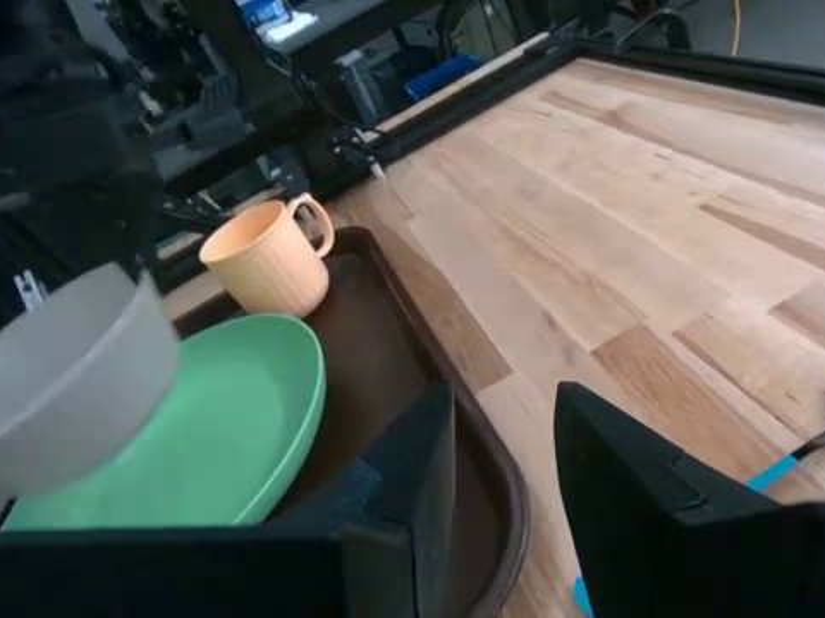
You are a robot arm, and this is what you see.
### Which way should the camera pan to push the cup out of the frame as quickly as possible: right or left?
right

### To look directly at the cup, should a person sharing the camera's viewpoint turn left or right?
left

